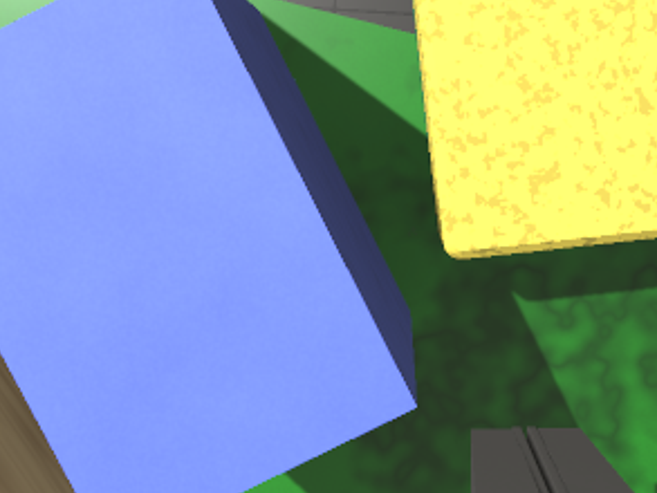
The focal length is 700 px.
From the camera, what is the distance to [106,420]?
4.59 inches

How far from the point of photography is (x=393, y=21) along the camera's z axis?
16.1 centimetres

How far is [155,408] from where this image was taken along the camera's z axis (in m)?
0.116

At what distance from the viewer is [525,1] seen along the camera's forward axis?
0.427 feet

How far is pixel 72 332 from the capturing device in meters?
0.115
